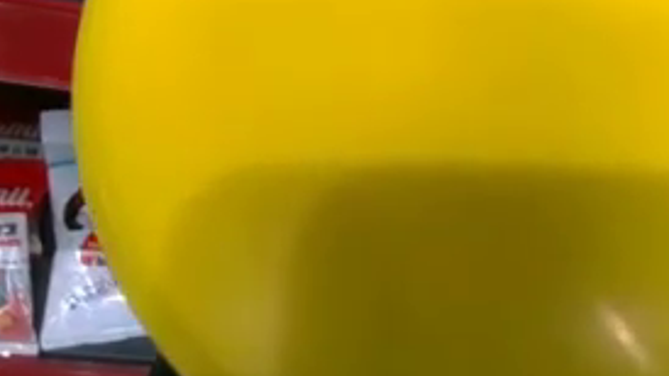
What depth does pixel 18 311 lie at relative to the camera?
69.4 cm

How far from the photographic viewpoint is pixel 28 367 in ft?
2.278

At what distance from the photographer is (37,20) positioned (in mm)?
357

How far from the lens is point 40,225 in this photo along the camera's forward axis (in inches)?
28.62

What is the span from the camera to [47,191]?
0.733 m

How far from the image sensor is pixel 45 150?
742 mm

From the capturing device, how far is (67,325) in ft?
2.295

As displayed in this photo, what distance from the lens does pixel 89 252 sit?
0.713 m
